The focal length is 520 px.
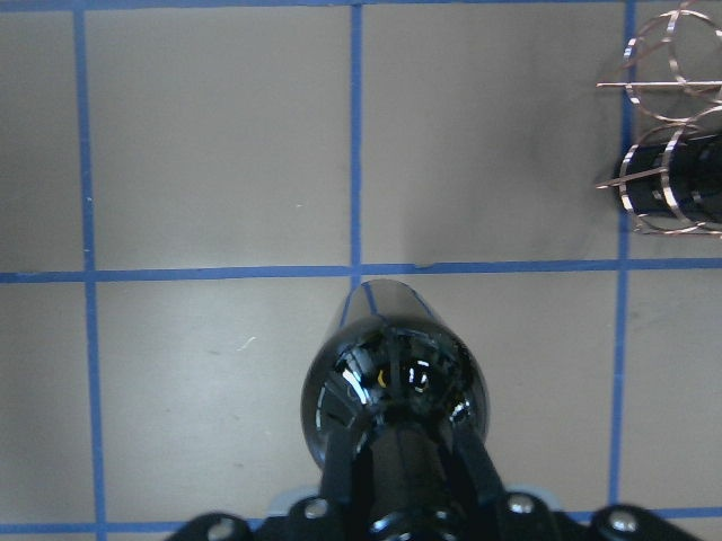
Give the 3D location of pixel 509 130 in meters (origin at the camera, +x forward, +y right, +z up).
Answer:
(0.469, 0.127, 0.124)

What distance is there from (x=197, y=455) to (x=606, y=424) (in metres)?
0.39

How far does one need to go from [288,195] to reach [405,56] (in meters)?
0.16

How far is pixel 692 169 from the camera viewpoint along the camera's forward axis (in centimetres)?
34.6

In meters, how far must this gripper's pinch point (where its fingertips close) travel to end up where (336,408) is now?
0.03

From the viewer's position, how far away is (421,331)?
19.2 cm

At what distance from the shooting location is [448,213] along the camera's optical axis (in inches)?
18.68

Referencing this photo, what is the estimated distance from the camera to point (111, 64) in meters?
0.46

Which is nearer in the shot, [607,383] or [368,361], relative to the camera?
[368,361]

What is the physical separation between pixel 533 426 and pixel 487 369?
0.07 m

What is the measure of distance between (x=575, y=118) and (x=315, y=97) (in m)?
0.23

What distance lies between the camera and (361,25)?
18.15 inches

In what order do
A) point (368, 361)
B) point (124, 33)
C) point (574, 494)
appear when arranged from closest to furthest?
1. point (368, 361)
2. point (124, 33)
3. point (574, 494)

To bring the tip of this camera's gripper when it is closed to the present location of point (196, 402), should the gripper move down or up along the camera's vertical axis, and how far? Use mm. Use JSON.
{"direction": "down", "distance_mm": 66}

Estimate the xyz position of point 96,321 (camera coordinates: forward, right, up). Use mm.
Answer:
(477, -249, -50)

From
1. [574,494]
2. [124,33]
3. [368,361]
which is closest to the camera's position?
[368,361]

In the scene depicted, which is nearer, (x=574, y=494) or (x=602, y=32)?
(x=602, y=32)

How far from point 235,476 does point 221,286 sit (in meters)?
0.18

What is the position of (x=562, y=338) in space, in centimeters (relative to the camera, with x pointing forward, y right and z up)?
(48.4, 18.1, -6.6)

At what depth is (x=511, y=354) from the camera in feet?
1.59

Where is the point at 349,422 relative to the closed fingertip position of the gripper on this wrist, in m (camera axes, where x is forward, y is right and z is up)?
(0.019, -0.017, 0.007)

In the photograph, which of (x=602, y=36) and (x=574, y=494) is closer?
(x=602, y=36)

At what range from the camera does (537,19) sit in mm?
462

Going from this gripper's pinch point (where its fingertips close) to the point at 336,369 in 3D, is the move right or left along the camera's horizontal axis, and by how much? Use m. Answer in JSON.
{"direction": "left", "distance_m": 0.022}

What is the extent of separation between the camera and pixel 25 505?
48.9 cm

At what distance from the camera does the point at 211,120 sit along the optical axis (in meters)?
0.47

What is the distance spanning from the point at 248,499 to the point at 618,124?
1.597ft
